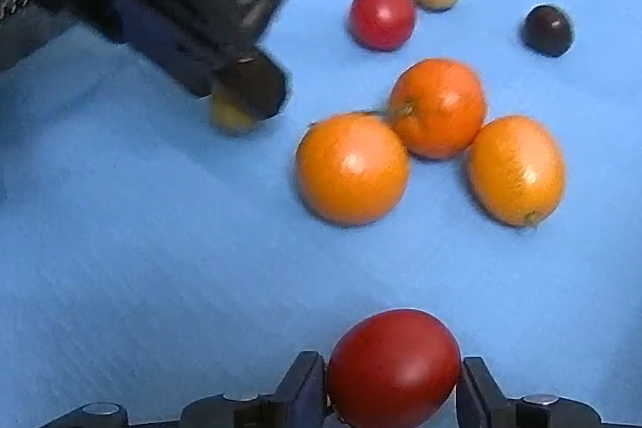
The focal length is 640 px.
Set the gripper width for the red tomato: how wide is it? Report lengths in cm.
Answer: 3.1 centimetres wide.
